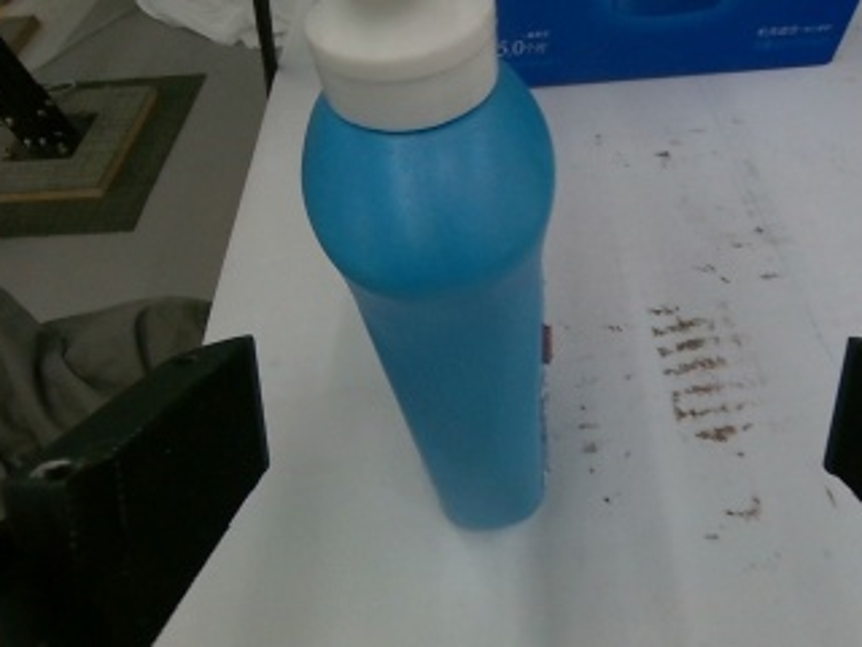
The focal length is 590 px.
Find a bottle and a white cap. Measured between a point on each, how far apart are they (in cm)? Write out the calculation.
Bottle: at (429, 152), depth ≈ 10.1 cm
White cap: at (405, 52), depth ≈ 8.9 cm
Difference across the image ≈ 1.2 cm
Depth difference = 10.1 - 8.9 = 1.2 cm
Distance = sqrt(difference across the image^2 + depth difference^2) = sqrt(1.2^2 + 1.2^2) = 1.7 cm
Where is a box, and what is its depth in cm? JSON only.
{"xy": [572, 41], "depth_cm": 37.1}
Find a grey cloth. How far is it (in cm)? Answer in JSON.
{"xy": [28, 373], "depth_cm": 36.8}
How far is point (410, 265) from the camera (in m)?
0.107
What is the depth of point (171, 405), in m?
0.070
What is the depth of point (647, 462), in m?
0.242
